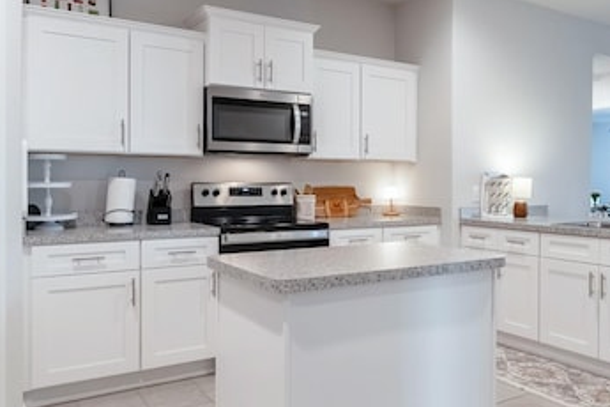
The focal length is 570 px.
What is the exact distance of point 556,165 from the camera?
488 cm

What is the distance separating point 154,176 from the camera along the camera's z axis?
4031mm

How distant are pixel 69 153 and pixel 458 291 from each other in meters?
2.58

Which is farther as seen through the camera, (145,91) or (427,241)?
(427,241)

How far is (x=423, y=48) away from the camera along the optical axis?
182 inches

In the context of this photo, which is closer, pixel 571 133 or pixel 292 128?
pixel 292 128

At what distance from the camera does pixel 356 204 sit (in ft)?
15.5

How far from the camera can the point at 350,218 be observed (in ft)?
14.5

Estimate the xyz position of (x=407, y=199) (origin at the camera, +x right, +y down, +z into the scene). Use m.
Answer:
(0.88, -0.04, 4.80)

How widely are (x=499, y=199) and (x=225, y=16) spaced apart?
243cm

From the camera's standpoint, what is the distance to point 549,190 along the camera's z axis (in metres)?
4.84

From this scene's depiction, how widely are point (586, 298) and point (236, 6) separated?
10.4 feet

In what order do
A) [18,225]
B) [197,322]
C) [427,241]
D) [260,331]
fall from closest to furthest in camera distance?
[260,331], [18,225], [197,322], [427,241]

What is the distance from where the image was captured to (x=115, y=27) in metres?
3.55

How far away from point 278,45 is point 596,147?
8183mm

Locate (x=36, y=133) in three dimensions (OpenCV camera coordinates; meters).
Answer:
(-1.44, -0.39, 3.35)

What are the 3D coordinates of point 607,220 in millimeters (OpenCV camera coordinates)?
(2228, 125, 3989)

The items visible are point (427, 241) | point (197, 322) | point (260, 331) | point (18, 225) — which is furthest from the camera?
point (427, 241)

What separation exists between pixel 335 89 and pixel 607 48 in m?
2.92

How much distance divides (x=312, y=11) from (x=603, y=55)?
2.91 meters

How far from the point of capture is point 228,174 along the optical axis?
4.27 metres

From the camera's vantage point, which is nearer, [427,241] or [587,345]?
[587,345]

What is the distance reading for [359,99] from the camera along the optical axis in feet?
14.6
